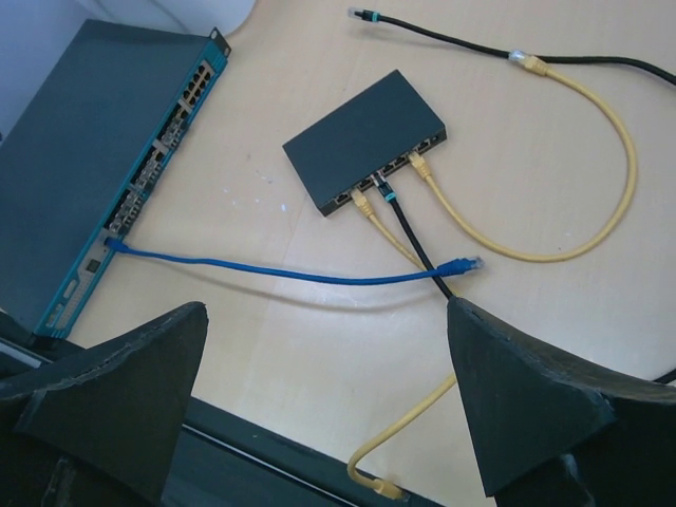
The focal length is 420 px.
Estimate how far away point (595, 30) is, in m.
0.43
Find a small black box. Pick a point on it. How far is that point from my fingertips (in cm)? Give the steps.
Where the fingertips would meet: pixel (325, 310), depth ~ 14.9 cm
Small black box: pixel (370, 134), depth ~ 44.6 cm
Ahead = object depth - fingertip depth = 44.6 - 14.9 = 29.7 cm
Right of the fingertips ~ 3.7 cm
Down from the fingertips ~ -15.0 cm
Total distance = sqrt(ahead**2 + right**2 + down**2) = sqrt(29.7**2 + 3.7**2 + (-15.0)**2) = 33.5 cm
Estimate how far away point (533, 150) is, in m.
0.41
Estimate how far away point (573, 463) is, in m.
0.07
